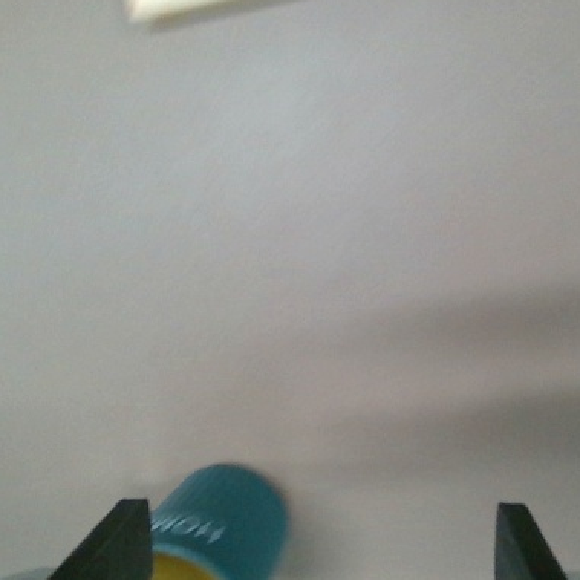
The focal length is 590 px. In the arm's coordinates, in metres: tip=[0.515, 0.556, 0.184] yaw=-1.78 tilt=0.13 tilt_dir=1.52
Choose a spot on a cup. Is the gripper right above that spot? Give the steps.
Cup: pixel (205, 573)
Where the gripper would land: (390, 359)
Offset right in the image ≈ -0.070 m
Offset up in the image ≈ -0.068 m
Image right, in the arm's axes = (cos(yaw), sin(yaw)) = (cos(-1.78), sin(-1.78)) = (-0.208, -0.978)
Image up, in the arm's axes = (-sin(yaw), cos(yaw)) = (0.978, -0.208)
Move = offset right × image right + offset up × image up = -0.070 × (-0.208, -0.978) + (-0.068) × (0.978, -0.208) = (-0.052, 0.083) m
Target = tip + move = (0.515, 0.556) + (-0.052, 0.083) = (0.463, 0.639) m
Distance to move = √((-0.052)² + 0.083²) = 0.098 m
Lined up (within 0.02 m)? 0.098 ≥ 0.02, so no
